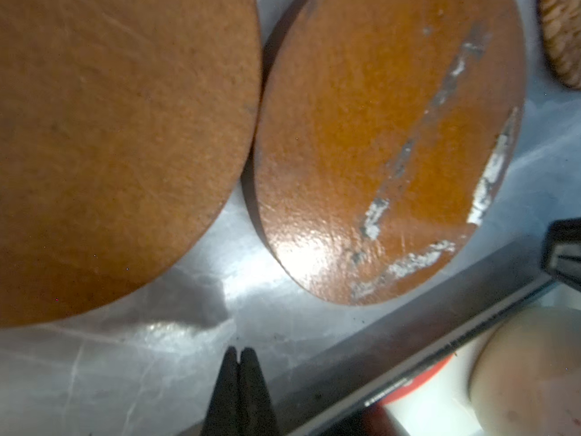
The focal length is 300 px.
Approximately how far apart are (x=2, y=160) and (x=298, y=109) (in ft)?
0.228

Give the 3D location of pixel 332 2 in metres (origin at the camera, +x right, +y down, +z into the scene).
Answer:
(0.010, -0.051, 0.075)

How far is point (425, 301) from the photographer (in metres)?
0.163

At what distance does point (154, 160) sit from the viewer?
0.219ft

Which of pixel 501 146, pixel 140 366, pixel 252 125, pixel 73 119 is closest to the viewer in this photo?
pixel 73 119

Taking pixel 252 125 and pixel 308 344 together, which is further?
pixel 308 344

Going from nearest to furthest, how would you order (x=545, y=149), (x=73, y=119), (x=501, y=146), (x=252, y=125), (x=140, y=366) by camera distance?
(x=73, y=119) < (x=252, y=125) < (x=140, y=366) < (x=501, y=146) < (x=545, y=149)

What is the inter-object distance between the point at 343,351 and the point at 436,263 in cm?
5.4

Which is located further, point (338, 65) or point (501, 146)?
point (501, 146)

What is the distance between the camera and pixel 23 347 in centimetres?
7.7

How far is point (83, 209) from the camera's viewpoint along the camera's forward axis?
0.205ft

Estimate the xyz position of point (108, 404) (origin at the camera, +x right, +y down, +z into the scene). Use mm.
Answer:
(-61, 59, 96)

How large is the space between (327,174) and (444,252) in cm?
7.0

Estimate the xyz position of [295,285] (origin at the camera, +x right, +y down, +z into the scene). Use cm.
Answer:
(0.1, 2.4, 11.9)

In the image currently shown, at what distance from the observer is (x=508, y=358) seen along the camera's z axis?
187 millimetres

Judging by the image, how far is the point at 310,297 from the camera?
12.5cm

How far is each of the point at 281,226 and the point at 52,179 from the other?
0.061 metres

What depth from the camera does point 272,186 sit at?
8.6cm

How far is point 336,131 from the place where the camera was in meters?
0.090

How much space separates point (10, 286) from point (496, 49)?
155 millimetres

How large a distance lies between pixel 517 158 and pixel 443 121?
0.071m

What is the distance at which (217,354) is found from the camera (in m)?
0.111

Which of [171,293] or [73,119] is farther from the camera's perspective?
[171,293]
